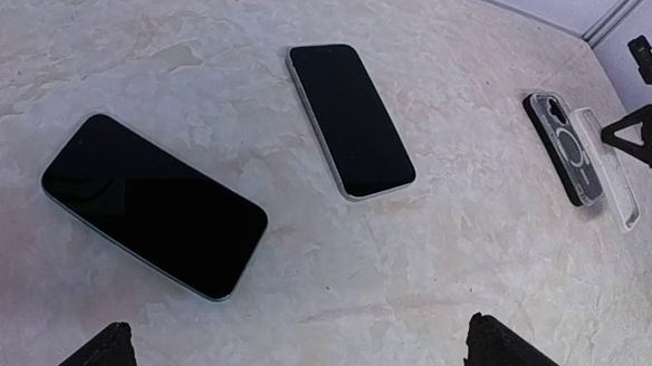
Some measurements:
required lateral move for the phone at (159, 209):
left
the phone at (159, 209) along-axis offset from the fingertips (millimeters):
138
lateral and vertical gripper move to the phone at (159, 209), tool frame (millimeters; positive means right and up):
(-88, -52)
